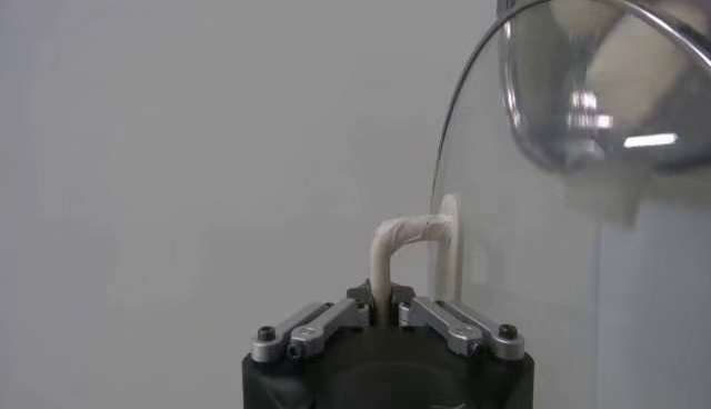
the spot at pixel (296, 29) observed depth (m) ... 0.569
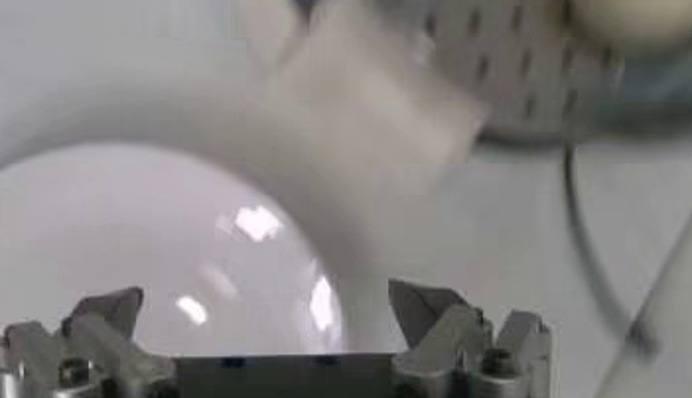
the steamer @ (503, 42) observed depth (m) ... 0.340
